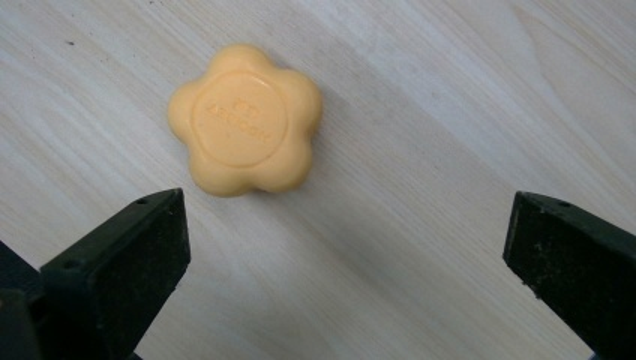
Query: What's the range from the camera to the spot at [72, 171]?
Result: 16.6cm
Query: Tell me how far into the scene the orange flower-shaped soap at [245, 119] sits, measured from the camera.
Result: 12.9cm
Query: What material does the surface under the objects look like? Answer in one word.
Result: Wood
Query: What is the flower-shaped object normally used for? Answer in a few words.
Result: Washing hands or body
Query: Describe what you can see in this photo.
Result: A light orange, flower-shaped bar that looks like soap lies on a pale wood-grain surface, with faint lettering pressed into its round centre. Two black gripper fingers reach in from the lower left and right edges. Nothing is held between them.
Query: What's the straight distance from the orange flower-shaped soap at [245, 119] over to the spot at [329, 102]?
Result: 5.2cm
